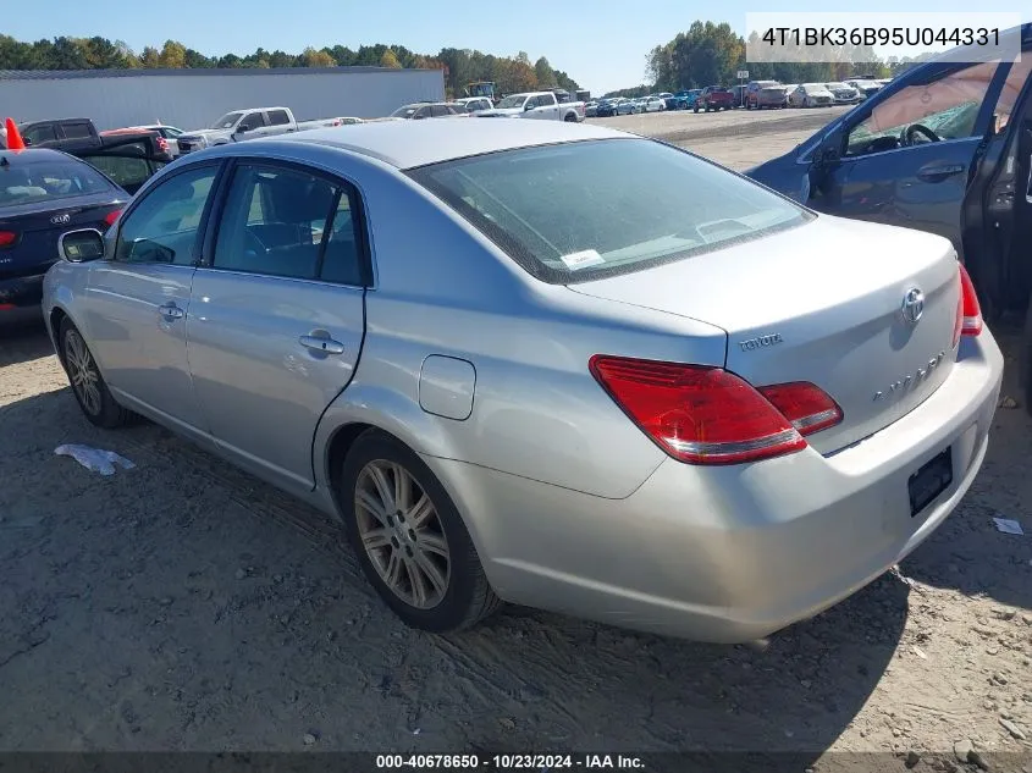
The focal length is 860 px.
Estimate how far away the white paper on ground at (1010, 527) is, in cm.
334.5
